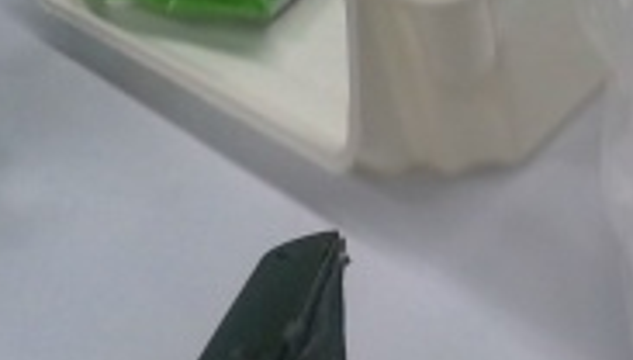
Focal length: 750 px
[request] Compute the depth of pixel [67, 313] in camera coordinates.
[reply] 26.3 centimeters
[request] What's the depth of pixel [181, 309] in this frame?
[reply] 24.8 centimeters
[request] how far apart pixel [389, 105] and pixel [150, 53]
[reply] 13.6 centimeters
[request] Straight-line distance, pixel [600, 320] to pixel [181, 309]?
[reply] 13.1 centimeters
